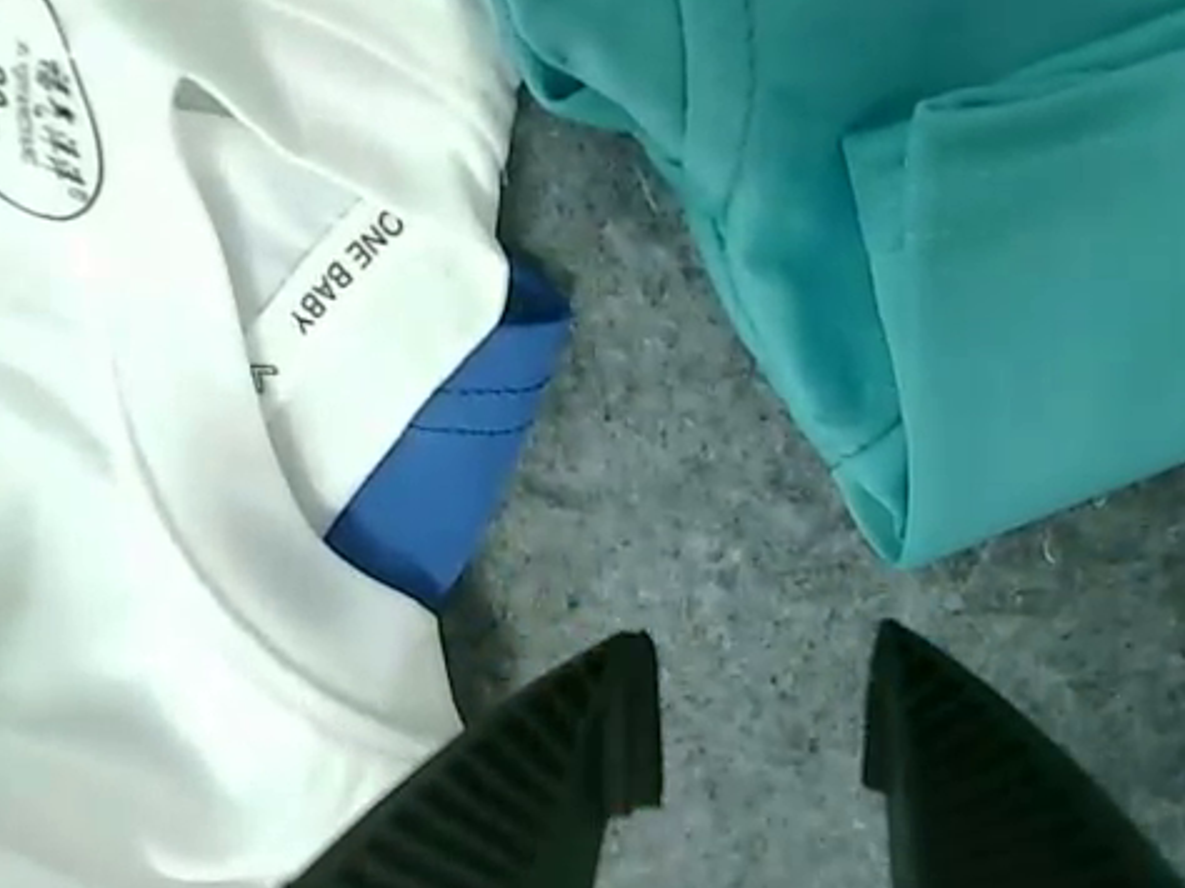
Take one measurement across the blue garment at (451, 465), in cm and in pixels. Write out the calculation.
Real size ≈ 5.3 cm
Edge pixels: (377, 578), (562, 296)
Size in pixels = sqrt((562 - 377)^2 + (578 - 296)^2) = 337 px
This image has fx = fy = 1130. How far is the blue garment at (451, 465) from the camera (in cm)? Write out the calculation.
Distance = focal length * real size / size in pixels = 1130 * 5.3 / 337 = 17.8 cm
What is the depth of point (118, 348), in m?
0.16
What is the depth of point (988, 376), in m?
0.16
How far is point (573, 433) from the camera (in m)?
0.18
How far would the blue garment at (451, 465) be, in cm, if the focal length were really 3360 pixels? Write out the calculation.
Distance = focal length * real size / size in pixels = 3360 * 5.3 / 337 = 52.8 cm
